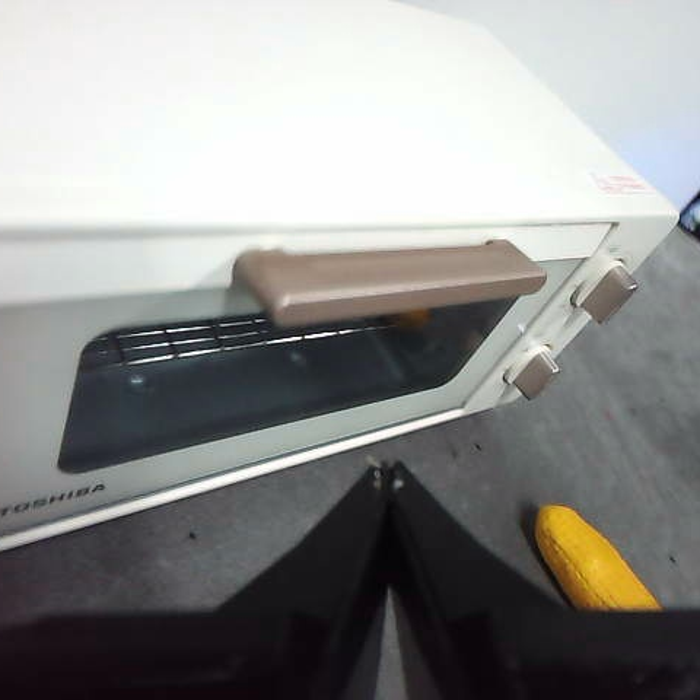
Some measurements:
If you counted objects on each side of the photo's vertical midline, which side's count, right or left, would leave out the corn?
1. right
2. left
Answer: 2. left
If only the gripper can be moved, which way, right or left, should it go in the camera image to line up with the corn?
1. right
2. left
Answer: 1. right
